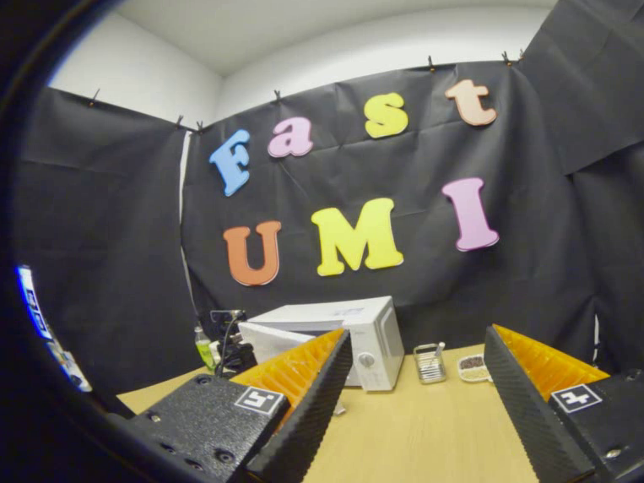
I'm wondering how far the microwave oven at pixel (364, 333) is from the spot at pixel (289, 282). (Unit: mm)
approximately 571 millimeters
Estimate the distance from the camera to the spot at pixel (289, 282). (Unit: mm)
approximately 1111 millimeters
Depth estimate for the spot at pixel (203, 283), please. (Unit: mm)
approximately 1252 millimeters
What distance separates the spot at pixel (273, 151) from the camera, in mm?
approximately 1215 millimeters
Checking: how far is the microwave oven at pixel (364, 333) from my camera right now, in mm?
approximately 589 millimeters
How much distance separates the camera from the small metal rack at pixel (428, 363), in mm?
approximately 611 millimeters
Of the two, the spot at pixel (243, 260) and the spot at pixel (466, 158), which one is farther back?
the spot at pixel (243, 260)
